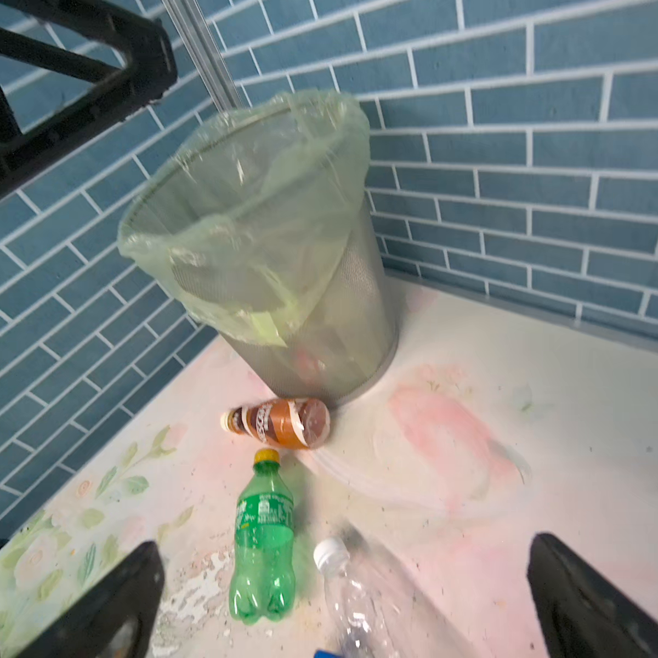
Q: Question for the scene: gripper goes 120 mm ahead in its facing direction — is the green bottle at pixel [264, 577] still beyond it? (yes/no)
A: Yes
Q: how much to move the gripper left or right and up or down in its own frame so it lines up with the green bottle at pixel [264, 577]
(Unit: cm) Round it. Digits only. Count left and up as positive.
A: [7, -26]
